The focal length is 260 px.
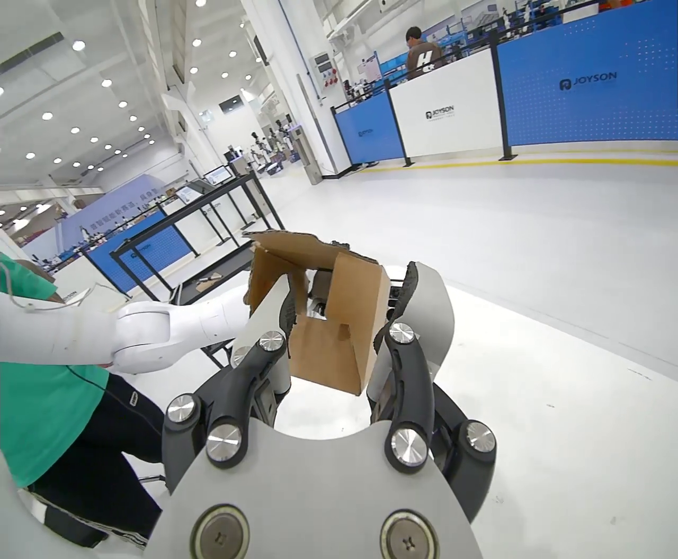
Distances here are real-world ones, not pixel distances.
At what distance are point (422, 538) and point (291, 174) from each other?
5534mm

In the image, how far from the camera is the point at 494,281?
142.1 centimetres

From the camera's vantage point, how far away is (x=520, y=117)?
2.236m

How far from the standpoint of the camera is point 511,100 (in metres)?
2.210

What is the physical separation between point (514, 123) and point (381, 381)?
127.16 inches

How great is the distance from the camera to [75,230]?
3247 millimetres

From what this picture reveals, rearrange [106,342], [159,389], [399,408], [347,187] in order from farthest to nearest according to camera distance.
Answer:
[347,187] > [159,389] > [106,342] > [399,408]

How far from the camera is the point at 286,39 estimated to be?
3.244 meters

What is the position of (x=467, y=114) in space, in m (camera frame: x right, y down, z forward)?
(1.515, -1.736, 2.637)

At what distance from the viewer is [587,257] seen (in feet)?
4.162

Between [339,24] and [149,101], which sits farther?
[149,101]

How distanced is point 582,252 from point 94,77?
20.423 ft

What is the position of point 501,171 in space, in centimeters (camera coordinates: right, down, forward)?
(169.7, -100.4, 239.7)

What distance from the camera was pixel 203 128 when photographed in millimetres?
5029

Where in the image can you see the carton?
[339,328]

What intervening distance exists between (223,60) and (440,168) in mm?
4870

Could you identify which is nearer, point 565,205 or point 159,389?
point 565,205

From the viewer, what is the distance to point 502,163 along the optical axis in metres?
2.525
